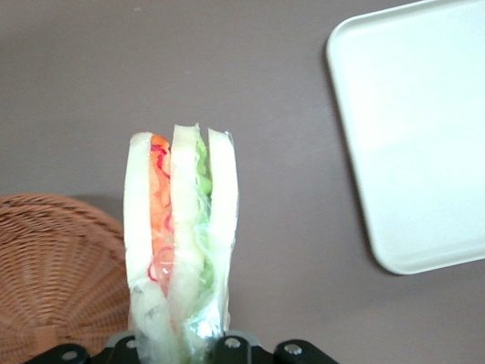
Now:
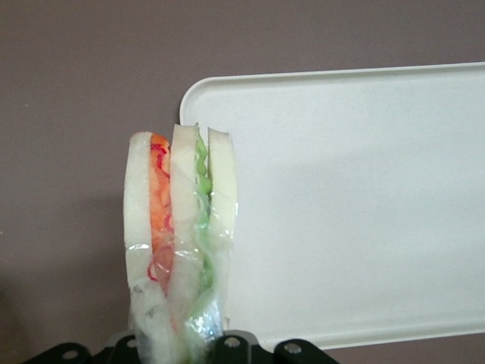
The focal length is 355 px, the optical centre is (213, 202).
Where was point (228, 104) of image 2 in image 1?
[370, 40]
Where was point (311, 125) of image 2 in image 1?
[453, 45]
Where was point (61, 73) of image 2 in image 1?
[216, 38]
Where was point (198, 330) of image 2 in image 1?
moved
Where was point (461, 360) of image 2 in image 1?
out of view
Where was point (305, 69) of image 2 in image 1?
out of view
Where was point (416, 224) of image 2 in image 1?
out of view
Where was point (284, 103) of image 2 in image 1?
[423, 30]
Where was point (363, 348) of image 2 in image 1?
out of view
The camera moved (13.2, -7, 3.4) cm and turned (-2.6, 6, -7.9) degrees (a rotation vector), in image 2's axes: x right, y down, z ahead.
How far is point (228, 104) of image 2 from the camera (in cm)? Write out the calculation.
Same point in image 1: (370, 40)
Lens distortion: small
With the camera's turn undone = (370, 40) rotated by (2.6, -6, 7.9) degrees = (351, 48)
Parallax in x = 351 − 228 = 123 px
Pixels from centre = 351 − 213 = 138 px
Depth = (focal length × move right − pixels from centre × move ahead) ÷ parallax = (355 × 13.2 − 138 × 3.4) ÷ 123 = (4686 − 469.2) ÷ 123 = 4216.8 ÷ 123 = 34.3 cm
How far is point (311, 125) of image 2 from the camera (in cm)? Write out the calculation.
Same point in image 1: (453, 45)
Lens distortion: small
With the camera's turn undone = (453, 45) rotated by (2.6, -6, 7.9) degrees = (425, 67)
Parallax in x = 425 − 311 = 114 px
Pixels from centre = 425 − 213 = 212 px
Depth = (focal length × move right − pixels from centre × move ahead) ÷ parallax = (355 × 13.2 − 212 × 3.4) ÷ 114 = (4686 − 720.8) ÷ 114 = 3965.2 ÷ 114 = 34.8 cm
